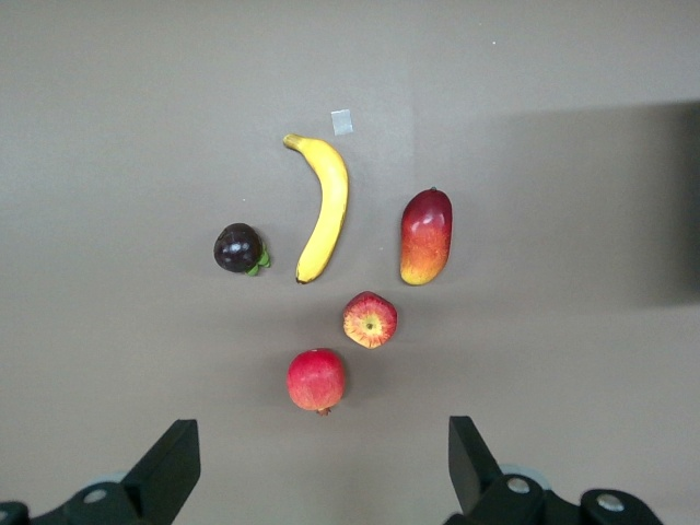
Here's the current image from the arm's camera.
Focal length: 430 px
Input: How distant is the pomegranate at pixel x=316, y=380 from the banana at pixel x=327, y=208 in cm? Reply in plain English.
Output: The real-world distance between the banana at pixel x=327, y=208 and the pomegranate at pixel x=316, y=380 is approximately 21.6 centimeters.
Input: How far from the camera would you say the apple at pixel x=370, y=318 is in cm? Reply in plain English.
Output: The apple at pixel x=370, y=318 appears at a camera distance of 52.2 centimeters.
Input: What distance is the pomegranate at pixel x=316, y=380 from the camera at in cm? Reply in plain English.
Output: Relative to the camera, the pomegranate at pixel x=316, y=380 sits at a depth of 53.5 centimeters.
Input: What's the camera's distance to point x=447, y=270 in cm? Reply in plain English.
Output: From where the picture was taken, point x=447, y=270 is about 57.4 centimeters away.
Input: Please give distance of point x=634, y=24 from the apple at pixel x=370, y=318. In cm, please. Reply in plain English.
Output: distance from point x=634, y=24 to the apple at pixel x=370, y=318 is roughly 49.3 centimeters
Input: If I'm looking through this camera, how far away is point x=133, y=282 in cm? Reply in plain English.
Output: Looking through the camera, point x=133, y=282 is about 57.9 centimeters away.
Input: Give me the range from the camera to point x=634, y=24. In cm, please. Reply in plain English.
Output: Looking through the camera, point x=634, y=24 is about 52.5 centimeters away.
Input: Now find how far point x=333, y=406 is from point x=447, y=270. In cm, please. Reply in plain English.
Output: Measured in 3D, the distance from point x=447, y=270 to point x=333, y=406 is 25.1 centimeters.
